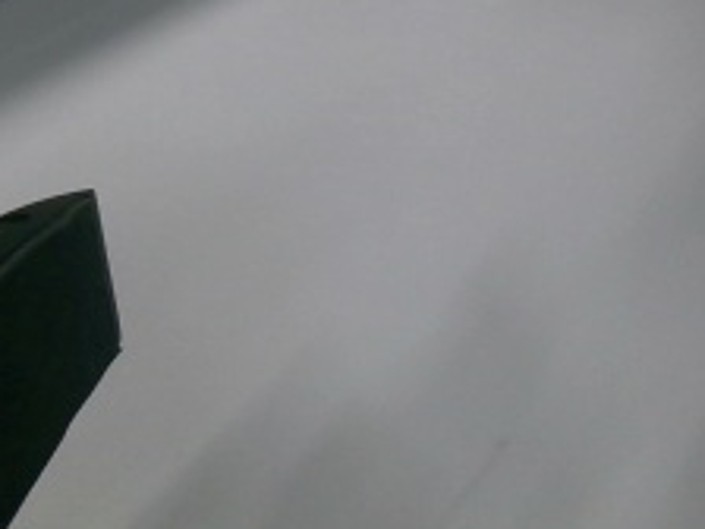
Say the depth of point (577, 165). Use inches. 7.3 inches
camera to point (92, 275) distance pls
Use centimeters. 9.4 centimeters
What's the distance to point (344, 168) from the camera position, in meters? 0.177 meters
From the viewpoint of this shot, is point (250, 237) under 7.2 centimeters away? no
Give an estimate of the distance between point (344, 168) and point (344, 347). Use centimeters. 5.1 centimeters
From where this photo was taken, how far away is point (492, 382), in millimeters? 146 millimeters
